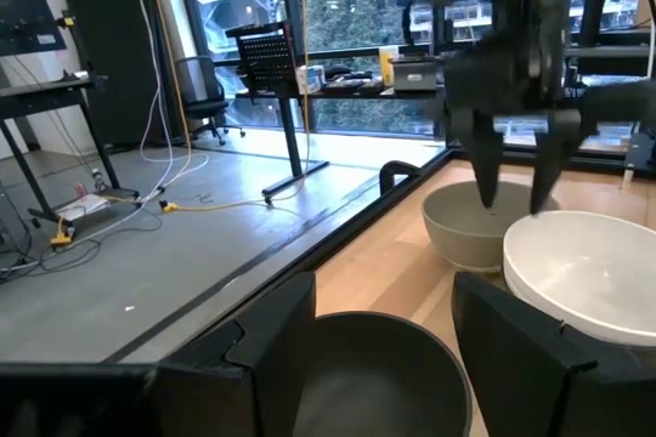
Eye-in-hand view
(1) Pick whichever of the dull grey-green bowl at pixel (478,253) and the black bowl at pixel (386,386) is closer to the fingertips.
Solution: The black bowl.
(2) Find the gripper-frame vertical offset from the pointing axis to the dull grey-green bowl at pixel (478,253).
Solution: Down: 113 mm.
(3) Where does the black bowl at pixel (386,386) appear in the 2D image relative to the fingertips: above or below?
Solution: Below.
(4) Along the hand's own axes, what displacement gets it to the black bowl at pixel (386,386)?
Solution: Right: 16 mm / down: 162 mm / forward: 139 mm.
